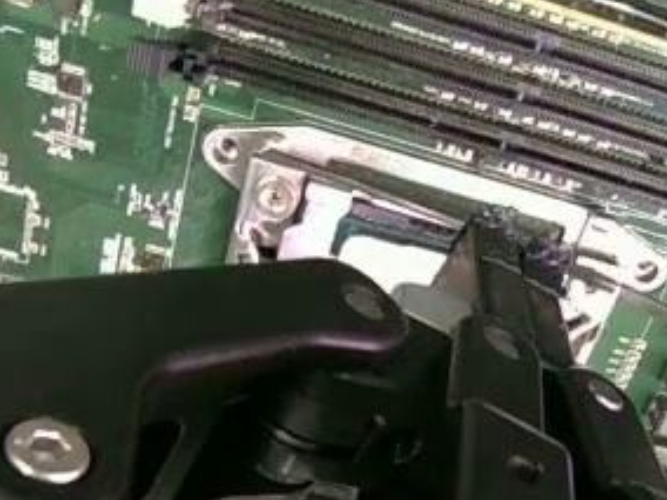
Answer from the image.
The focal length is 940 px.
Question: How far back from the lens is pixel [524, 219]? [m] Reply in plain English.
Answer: Pixel [524, 219] lies at roughly 0.198 m from the camera.

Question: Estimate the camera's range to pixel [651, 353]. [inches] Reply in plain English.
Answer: The distance from the camera to pixel [651, 353] is 8.3 in.

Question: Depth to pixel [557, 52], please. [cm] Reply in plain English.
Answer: The distance between the lens and pixel [557, 52] is 18.2 cm.

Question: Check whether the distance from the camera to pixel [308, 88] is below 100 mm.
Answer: No

